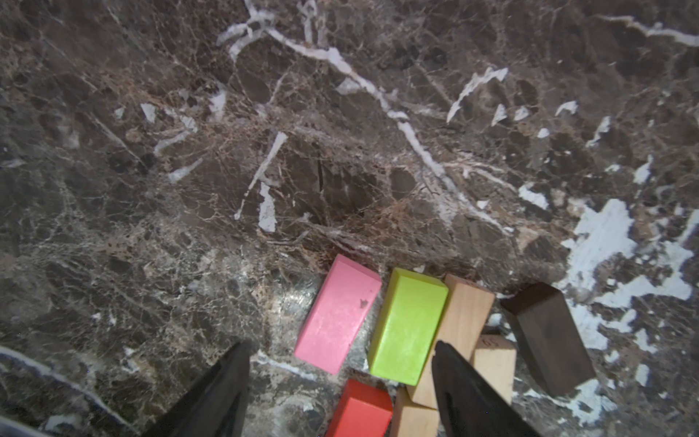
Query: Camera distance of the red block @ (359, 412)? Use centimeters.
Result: 14.8 cm
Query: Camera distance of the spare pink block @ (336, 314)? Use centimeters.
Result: 14.0 cm
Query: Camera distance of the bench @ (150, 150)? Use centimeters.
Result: 14.2 cm
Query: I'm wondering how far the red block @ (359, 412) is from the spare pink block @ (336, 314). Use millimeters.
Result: 61 mm
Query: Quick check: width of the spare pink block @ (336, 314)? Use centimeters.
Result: 3.0 cm
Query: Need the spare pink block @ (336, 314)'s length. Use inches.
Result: 2.4 in
